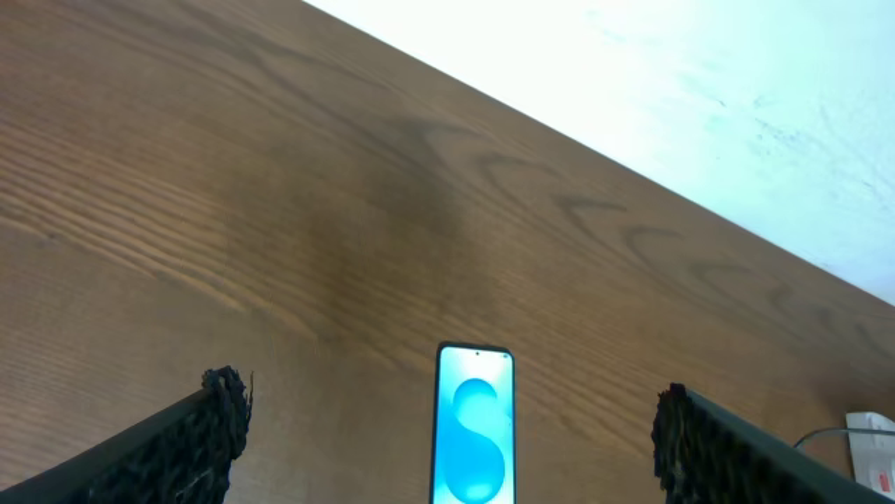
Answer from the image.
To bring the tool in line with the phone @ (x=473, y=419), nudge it right.
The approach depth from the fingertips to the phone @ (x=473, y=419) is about 224 millimetres.
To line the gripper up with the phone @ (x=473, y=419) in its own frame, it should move 20 millimetres to the right and 236 millimetres down.
